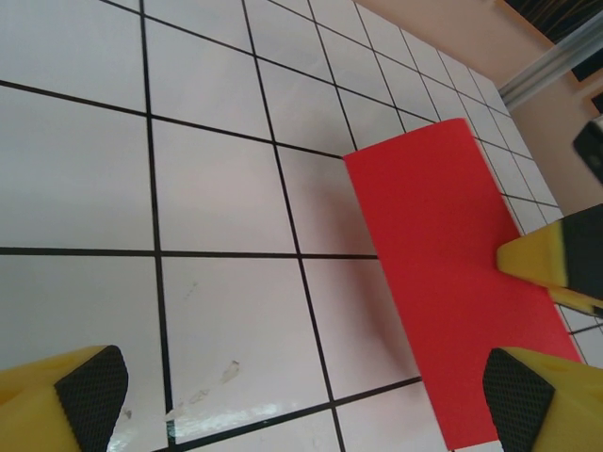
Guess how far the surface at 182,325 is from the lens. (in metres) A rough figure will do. 0.20 m.
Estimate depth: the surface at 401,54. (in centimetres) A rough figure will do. 55 cm.
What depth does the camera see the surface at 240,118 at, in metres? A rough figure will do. 0.30 m.
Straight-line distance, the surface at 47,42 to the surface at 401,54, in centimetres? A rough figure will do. 47 cm.
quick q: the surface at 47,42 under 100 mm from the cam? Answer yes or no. No.
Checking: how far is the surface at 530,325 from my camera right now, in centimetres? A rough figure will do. 21 cm.
